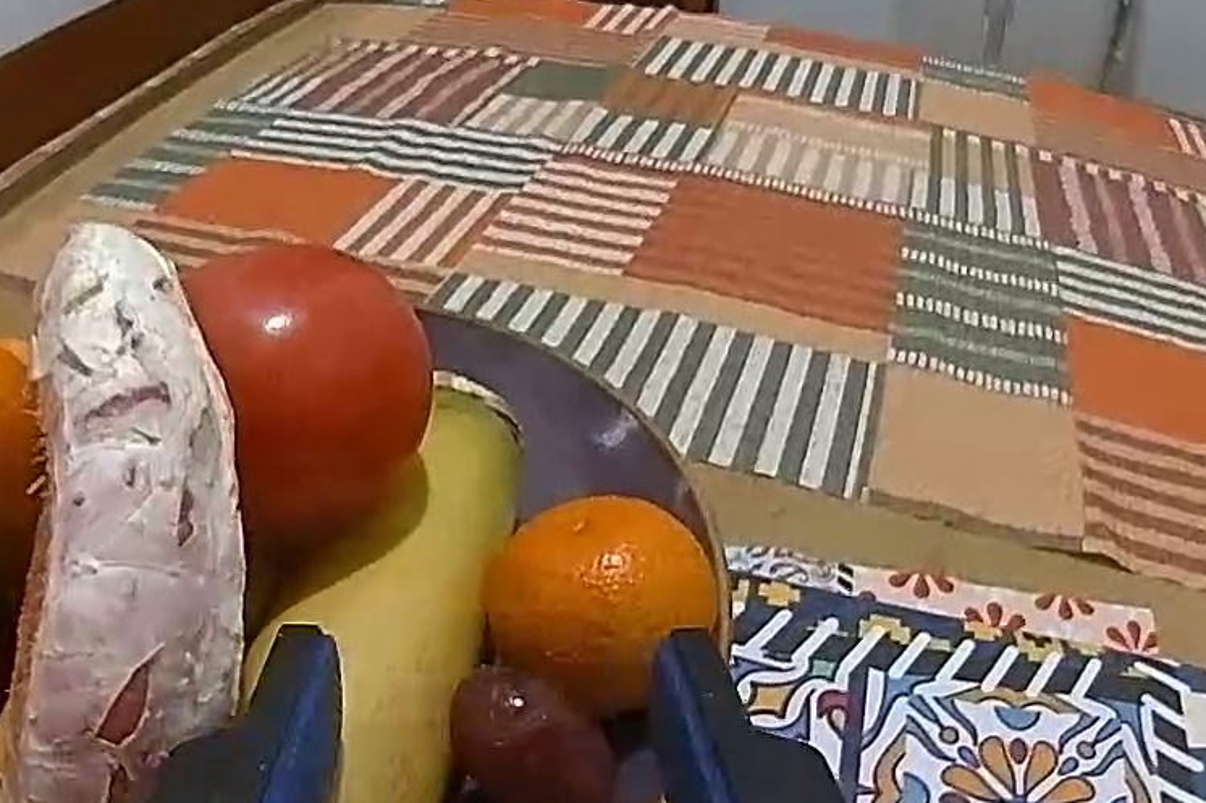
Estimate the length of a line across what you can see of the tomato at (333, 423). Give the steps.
Actual size ≈ 4.6 cm
Endpoints: (287, 244), (358, 521)
Size in pixels = √((358 − 287)² + (521 − 244)²) = 286 px
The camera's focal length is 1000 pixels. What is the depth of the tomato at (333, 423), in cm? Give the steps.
Depth = focal length × actual size / size in pixels = 1000 × 4.6 / 286 = 16.1 cm
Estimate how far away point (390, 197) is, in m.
0.78
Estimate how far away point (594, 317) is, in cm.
63.2
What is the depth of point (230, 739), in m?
0.10
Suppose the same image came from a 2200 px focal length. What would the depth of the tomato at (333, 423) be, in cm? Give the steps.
Depth = focal length × actual size / size in pixels = 2200 × 4.6 / 286 = 35.4 cm
